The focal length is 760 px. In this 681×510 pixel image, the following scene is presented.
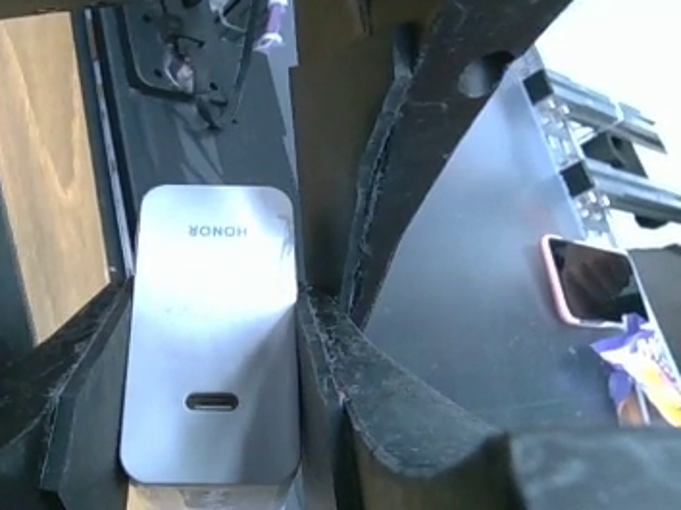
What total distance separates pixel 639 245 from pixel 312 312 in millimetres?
905

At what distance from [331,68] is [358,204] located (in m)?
0.023

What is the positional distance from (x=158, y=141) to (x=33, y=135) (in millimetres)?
76

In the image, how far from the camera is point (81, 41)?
399 millimetres

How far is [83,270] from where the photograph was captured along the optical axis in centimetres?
34.2

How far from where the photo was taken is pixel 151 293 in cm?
12.9

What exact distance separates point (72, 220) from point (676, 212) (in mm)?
788

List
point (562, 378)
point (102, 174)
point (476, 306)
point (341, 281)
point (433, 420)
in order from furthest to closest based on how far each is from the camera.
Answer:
point (562, 378) → point (476, 306) → point (102, 174) → point (341, 281) → point (433, 420)

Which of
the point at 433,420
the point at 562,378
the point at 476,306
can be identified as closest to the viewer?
the point at 433,420

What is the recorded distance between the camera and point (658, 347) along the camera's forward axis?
0.682 m

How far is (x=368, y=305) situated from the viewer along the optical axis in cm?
14.1

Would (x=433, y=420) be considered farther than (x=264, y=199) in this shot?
No

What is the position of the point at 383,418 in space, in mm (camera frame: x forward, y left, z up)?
(84, -4, -18)

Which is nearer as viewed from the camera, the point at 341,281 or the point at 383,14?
the point at 383,14

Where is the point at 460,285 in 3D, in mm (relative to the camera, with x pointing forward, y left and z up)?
(564, -86, -22)

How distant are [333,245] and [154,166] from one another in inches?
11.30

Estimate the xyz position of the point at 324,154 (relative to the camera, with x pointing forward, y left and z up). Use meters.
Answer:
(0.134, 0.003, 0.018)

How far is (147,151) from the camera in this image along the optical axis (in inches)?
15.73

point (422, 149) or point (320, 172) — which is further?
point (320, 172)

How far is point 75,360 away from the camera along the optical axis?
10.0 centimetres

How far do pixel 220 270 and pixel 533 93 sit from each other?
0.734m

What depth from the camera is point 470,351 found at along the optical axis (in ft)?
1.767

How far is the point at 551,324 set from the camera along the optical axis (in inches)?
25.07
